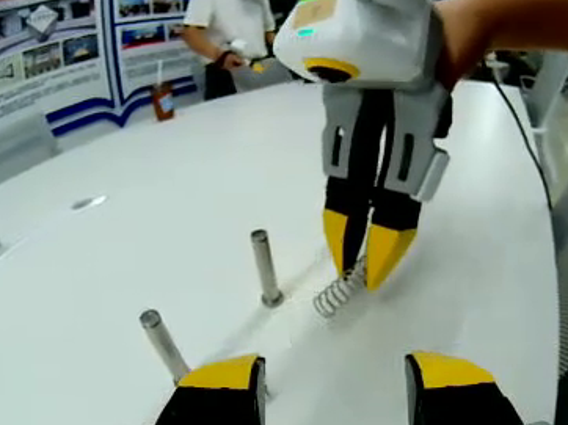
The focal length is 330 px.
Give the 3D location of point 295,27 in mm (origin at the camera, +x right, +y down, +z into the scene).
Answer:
(3, -87, 140)

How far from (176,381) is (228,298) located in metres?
0.086

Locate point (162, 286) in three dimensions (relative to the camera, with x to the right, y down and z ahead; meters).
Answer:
(-0.106, 0.063, 0.270)

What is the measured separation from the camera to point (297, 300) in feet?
0.785

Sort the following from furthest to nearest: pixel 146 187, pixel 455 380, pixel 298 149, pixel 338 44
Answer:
pixel 298 149
pixel 146 187
pixel 338 44
pixel 455 380

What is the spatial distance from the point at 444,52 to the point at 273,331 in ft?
0.676

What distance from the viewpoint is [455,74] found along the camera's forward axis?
0.529 ft

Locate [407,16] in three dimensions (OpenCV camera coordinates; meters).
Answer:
(0.054, -0.091, 0.127)

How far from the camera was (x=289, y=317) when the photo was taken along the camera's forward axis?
22.4 cm

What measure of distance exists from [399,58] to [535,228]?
0.839 feet

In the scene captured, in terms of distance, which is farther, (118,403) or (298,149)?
(298,149)

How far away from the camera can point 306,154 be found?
0.526 m

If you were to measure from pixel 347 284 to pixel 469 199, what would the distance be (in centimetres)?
21.5

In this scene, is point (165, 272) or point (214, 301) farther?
point (165, 272)

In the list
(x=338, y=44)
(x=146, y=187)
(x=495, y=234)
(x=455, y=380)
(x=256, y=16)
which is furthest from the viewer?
(x=256, y=16)

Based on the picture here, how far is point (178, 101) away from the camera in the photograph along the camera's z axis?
2481mm

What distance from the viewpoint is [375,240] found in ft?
0.626

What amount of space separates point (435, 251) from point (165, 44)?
2583 millimetres

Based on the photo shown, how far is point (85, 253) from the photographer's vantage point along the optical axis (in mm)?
330

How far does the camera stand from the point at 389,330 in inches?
7.88

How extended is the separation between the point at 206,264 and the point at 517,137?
606 mm

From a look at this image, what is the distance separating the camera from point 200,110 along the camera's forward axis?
3.561 feet

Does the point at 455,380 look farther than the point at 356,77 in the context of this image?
No
